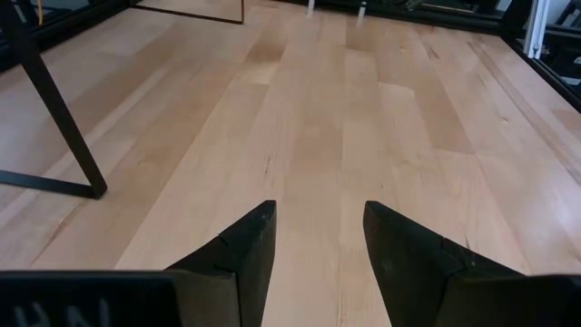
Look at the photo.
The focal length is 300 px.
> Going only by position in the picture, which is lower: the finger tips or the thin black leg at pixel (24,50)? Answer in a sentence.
In the picture, the finger tips appear lower than the thin black leg at pixel (24,50).
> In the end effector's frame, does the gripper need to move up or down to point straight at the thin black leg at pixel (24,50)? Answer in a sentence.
In the gripper frame, pointing straight at the thin black leg at pixel (24,50) requires the gripper to move up.
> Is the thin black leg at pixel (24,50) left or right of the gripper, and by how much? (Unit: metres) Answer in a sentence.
To be in line with the thin black leg at pixel (24,50), the fingertips should slide 0.141 metres to the left.
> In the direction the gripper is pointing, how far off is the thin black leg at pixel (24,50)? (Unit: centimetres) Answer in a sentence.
The gripper's remaining advance to be level with the thin black leg at pixel (24,50) is 5.6 centimetres.
